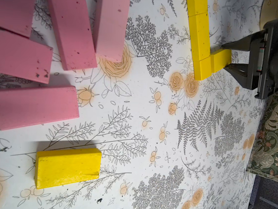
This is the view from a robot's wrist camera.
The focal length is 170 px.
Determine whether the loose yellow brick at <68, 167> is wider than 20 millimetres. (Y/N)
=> Y
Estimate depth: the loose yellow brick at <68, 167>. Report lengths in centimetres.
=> 16.7
